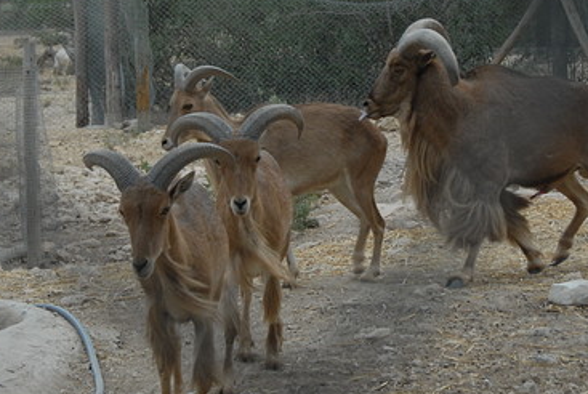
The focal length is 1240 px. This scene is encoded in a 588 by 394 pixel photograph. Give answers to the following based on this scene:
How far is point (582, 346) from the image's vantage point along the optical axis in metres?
5.47

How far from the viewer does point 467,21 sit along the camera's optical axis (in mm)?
14425

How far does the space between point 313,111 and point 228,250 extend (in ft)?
9.28

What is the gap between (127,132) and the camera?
1420 centimetres

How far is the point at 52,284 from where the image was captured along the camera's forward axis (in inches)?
321

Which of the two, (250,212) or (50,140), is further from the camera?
(50,140)

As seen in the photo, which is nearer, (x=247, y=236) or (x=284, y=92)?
(x=247, y=236)

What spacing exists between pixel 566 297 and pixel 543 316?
0.63 ft

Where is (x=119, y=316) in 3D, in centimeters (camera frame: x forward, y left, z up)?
(728, 100, -68)

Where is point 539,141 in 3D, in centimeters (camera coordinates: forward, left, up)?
(778, -155, 35)

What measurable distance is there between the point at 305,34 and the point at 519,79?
23.2 ft

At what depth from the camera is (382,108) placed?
7.75 meters

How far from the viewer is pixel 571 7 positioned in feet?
43.3

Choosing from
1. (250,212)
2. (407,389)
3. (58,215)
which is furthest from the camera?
(58,215)

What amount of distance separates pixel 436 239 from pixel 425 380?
390 centimetres

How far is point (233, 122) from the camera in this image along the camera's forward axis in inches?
359

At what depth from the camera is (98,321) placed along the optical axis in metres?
7.15

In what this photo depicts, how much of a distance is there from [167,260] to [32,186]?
3.75 meters

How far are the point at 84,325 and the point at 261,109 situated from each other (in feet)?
5.20

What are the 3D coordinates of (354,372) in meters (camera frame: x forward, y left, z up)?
(5.72, -0.28, -0.80)

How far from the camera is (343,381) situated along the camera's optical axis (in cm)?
552

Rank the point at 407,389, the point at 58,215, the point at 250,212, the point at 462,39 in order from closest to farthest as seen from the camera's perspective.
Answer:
the point at 407,389 → the point at 250,212 → the point at 58,215 → the point at 462,39

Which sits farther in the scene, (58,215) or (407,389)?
(58,215)
